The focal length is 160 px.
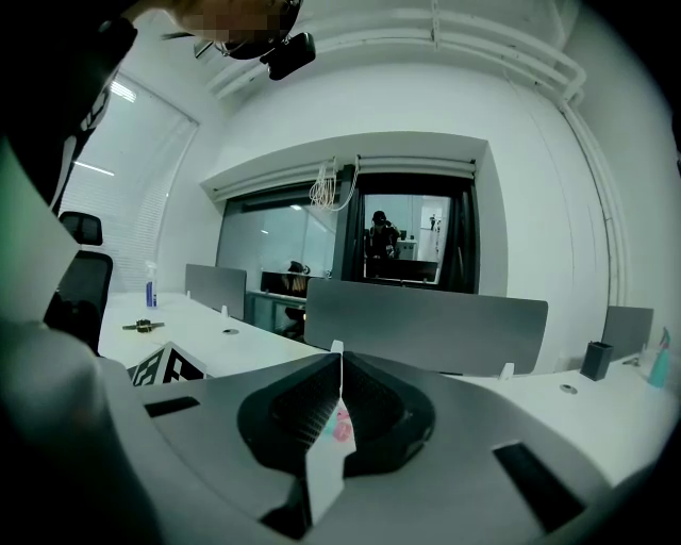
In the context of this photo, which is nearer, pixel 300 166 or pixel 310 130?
pixel 310 130

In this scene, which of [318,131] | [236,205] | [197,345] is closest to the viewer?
[197,345]

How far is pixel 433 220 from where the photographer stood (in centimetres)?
109.7

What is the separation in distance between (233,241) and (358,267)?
4.276 feet

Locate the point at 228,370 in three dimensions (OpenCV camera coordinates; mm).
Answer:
(-286, 242, 320)

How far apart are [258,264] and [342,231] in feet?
3.228

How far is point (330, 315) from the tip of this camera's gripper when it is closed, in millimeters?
404

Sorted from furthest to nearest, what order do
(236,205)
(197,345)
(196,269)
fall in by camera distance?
(236,205), (196,269), (197,345)

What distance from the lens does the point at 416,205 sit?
3.686 feet

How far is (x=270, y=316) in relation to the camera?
1.361 metres

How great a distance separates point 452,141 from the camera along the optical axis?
0.569m

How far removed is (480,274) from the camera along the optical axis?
68.4cm

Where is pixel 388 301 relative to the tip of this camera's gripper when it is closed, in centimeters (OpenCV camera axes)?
(13.8, 2.4, 33.7)

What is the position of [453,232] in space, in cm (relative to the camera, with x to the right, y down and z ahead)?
(70.4, -26.5, 89.2)

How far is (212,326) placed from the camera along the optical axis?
55.7 centimetres

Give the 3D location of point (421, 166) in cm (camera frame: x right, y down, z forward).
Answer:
(43.7, -59.5, 74.3)

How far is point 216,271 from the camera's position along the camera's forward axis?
0.750 metres

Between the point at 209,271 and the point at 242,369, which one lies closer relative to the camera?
the point at 242,369

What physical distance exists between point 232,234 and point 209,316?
111.1 cm

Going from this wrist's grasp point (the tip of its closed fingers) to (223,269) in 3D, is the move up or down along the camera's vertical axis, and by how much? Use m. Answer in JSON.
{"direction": "up", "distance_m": 0.077}

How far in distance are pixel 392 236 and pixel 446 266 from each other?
0.450m

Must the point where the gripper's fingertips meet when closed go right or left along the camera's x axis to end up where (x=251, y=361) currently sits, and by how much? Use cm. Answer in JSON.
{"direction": "left", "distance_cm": 25.0}

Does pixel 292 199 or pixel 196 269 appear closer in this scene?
pixel 196 269

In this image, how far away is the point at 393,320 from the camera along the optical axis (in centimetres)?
43.8

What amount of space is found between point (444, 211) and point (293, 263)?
127.5cm

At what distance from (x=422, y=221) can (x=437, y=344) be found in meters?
1.000

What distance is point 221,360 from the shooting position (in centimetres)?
35.5
